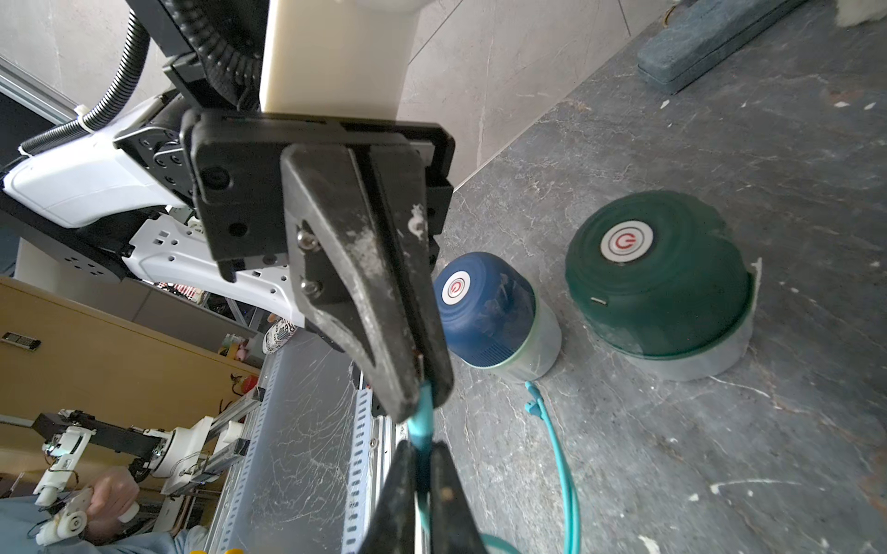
Not the length, the width: how wide is the dark blue grinder near (484, 307)? Answer in mm. No need to be exact. Answer in a sentence.
Answer: For the dark blue grinder near (484, 307), the width is 82 mm.
Quick one: depth of the dark green grinder near (658, 273)? Answer in mm. No need to be exact. Answer in a sentence.
Answer: Along the camera's viewing axis, the dark green grinder near (658, 273) is 160 mm out.
Give me a length estimate for the dark blue grinder near (484, 307). Answer in mm. No need to be exact. Answer in a sentence.
Answer: In the real world, the longest dimension of the dark blue grinder near (484, 307) is about 129 mm.
